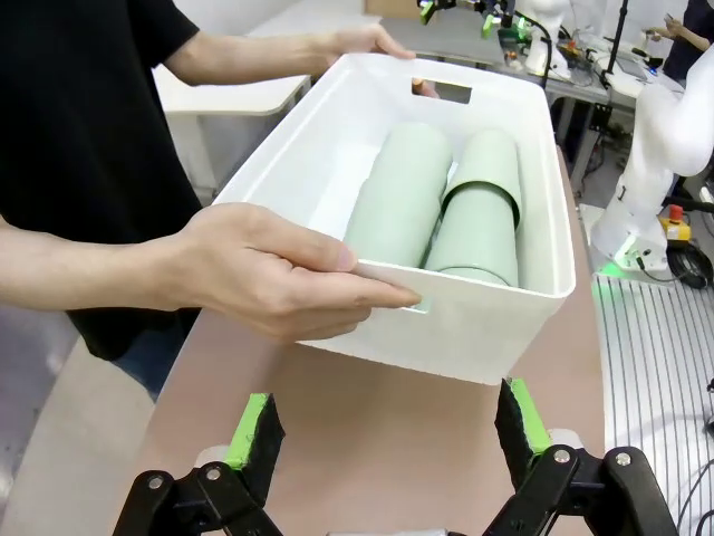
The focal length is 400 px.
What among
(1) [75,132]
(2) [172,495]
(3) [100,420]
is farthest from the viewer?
(3) [100,420]

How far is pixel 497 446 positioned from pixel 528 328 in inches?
10.96

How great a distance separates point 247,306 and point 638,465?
8.07 inches

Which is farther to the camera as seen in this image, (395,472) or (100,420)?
(100,420)

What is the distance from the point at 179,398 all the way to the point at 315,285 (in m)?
0.384

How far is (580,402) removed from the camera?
0.480 m

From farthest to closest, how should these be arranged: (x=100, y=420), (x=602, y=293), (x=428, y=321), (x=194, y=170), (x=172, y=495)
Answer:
1. (x=194, y=170)
2. (x=100, y=420)
3. (x=602, y=293)
4. (x=428, y=321)
5. (x=172, y=495)

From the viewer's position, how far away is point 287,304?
0.721ft

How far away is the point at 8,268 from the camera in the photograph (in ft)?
0.791

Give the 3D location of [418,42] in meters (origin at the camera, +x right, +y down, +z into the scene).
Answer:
(0.293, -1.144, 1.762)

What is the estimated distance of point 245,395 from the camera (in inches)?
19.65

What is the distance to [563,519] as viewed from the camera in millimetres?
381

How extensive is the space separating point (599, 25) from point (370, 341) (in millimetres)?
3107

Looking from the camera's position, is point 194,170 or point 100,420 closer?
point 100,420

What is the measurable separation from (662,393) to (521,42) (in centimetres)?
207.2

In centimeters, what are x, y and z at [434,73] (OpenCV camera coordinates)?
(9.4, -25.2, 45.7)

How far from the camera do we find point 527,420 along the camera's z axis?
105 mm

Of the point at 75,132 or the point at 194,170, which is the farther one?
the point at 194,170

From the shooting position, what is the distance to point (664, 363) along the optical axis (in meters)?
0.655

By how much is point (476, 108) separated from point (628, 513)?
49.4 cm

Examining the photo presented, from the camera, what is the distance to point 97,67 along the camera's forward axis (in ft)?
1.205

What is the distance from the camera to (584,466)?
0.285 feet

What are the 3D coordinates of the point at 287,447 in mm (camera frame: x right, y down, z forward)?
(-87, 208, 455)
